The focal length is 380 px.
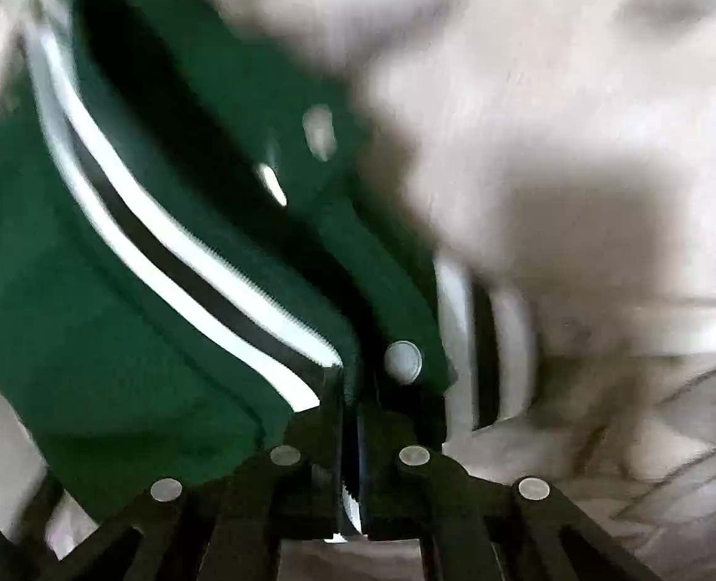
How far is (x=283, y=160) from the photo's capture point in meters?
0.109

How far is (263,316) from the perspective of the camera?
0.369 ft

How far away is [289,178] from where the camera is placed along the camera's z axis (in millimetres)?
110

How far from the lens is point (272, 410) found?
13.8cm

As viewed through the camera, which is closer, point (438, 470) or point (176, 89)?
point (438, 470)

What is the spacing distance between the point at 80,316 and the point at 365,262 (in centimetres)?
15.0

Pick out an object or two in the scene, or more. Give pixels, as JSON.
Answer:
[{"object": "jacket", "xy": [115, 244]}]

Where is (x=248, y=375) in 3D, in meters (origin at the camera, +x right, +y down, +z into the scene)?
(-0.039, 0.031, 0.133)

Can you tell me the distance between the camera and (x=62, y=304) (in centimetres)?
15.4

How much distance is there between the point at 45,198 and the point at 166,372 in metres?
0.112

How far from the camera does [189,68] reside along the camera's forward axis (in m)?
0.111

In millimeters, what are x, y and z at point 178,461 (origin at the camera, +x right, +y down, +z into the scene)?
(-84, 82, 156)

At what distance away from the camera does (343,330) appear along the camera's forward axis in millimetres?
106

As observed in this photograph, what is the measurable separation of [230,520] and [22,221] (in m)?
0.199

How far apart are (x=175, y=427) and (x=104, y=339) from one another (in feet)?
0.178

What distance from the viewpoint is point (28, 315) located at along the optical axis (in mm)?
154

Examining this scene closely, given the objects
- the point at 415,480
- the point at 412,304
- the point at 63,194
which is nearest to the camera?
the point at 415,480

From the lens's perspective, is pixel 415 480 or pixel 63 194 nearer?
pixel 415 480
